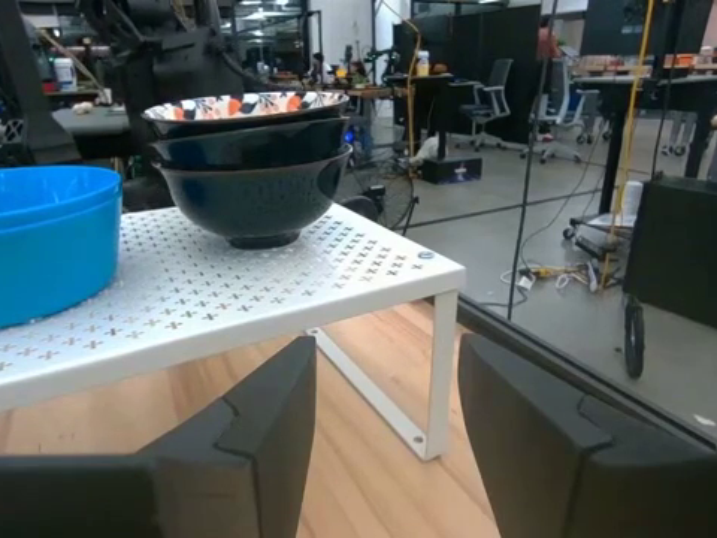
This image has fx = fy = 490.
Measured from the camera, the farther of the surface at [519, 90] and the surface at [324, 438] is the surface at [519, 90].
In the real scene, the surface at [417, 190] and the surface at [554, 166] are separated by 1.35 m, point to point.
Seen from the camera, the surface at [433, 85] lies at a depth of 3.53 m.
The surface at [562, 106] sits 3.55 m from the camera.
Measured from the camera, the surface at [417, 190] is 3.69 m away.
